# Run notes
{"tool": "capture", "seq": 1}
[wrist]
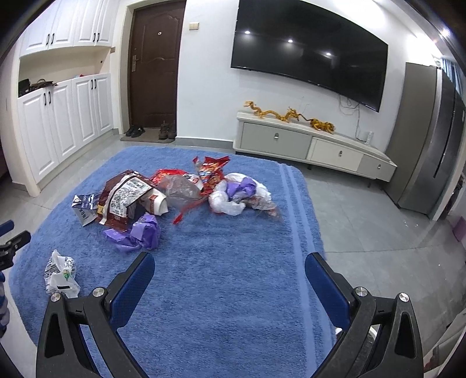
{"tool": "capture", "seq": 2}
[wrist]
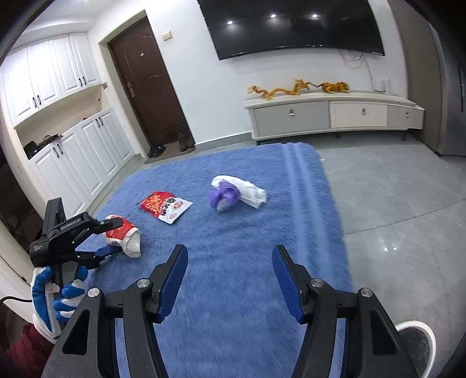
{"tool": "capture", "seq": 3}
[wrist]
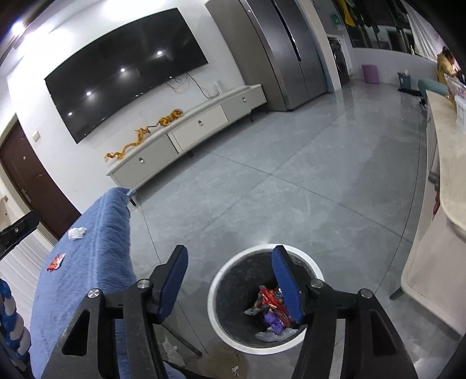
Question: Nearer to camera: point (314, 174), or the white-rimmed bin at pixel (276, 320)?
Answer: white-rimmed bin at pixel (276, 320)

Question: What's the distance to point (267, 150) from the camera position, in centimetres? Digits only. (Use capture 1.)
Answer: 142.9

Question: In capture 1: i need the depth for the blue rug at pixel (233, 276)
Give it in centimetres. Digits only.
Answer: 23.2

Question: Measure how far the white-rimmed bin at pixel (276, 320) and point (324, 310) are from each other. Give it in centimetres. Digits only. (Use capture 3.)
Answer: 39.5

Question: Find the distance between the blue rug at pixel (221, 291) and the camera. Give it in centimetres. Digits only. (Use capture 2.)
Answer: 18.9

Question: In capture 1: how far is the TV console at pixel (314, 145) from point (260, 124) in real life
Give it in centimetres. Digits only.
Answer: 50.8

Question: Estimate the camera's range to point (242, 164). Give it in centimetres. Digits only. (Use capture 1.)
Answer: 48.4

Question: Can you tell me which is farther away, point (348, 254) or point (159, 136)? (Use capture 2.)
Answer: point (159, 136)

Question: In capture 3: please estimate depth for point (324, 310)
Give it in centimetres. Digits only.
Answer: 6.1

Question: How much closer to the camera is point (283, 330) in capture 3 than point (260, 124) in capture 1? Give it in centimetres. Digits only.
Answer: 95.0

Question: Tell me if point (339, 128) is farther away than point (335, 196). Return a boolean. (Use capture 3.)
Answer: true

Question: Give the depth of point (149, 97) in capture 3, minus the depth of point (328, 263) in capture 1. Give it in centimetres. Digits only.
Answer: 60.6

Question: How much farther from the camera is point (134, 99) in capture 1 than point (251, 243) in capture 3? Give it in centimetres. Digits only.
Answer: 116.4

